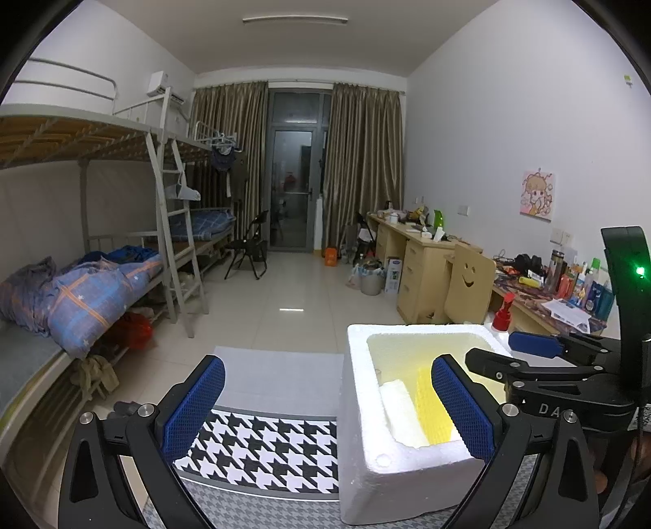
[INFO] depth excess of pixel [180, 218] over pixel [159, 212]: 1.38 m.
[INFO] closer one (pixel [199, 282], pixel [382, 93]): Pixel [199, 282].
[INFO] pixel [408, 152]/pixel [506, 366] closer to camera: Pixel [506, 366].
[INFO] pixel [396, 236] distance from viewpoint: 2.50 m.
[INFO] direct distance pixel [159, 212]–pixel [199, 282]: 0.67 m.
